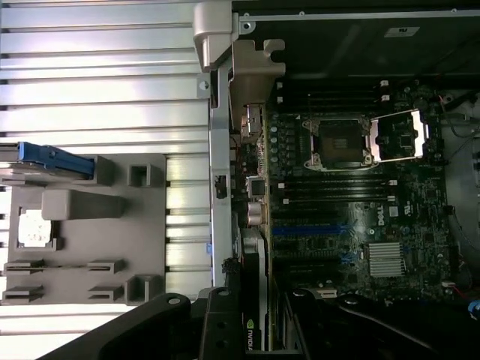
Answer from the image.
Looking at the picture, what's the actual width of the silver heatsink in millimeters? 45
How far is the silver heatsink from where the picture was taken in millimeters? 388
